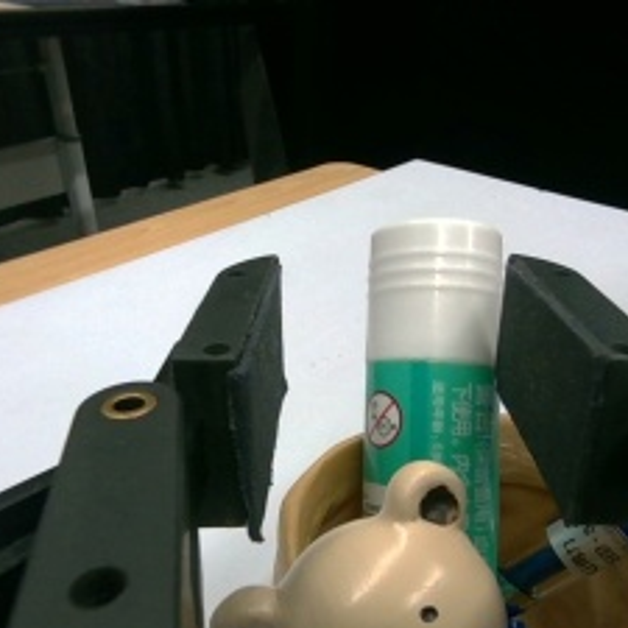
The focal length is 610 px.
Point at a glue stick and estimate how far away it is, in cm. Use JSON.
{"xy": [434, 255], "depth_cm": 11.0}
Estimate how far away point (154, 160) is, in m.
2.322
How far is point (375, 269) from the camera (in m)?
0.115
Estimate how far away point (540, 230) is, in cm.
43.1
